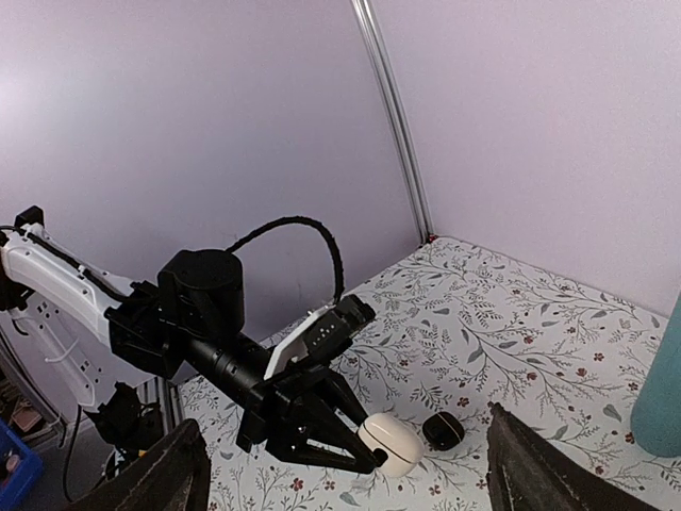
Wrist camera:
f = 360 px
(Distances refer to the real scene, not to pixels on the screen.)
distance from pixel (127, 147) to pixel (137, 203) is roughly 4.3 inches
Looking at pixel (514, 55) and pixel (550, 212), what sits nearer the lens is pixel (514, 55).
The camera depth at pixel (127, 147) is 22.5 inches.
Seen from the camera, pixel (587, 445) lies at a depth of 12.5 inches.
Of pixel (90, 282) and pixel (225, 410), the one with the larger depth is pixel (225, 410).
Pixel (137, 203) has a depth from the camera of 24.0 inches.
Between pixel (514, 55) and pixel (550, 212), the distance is 10.8 inches.
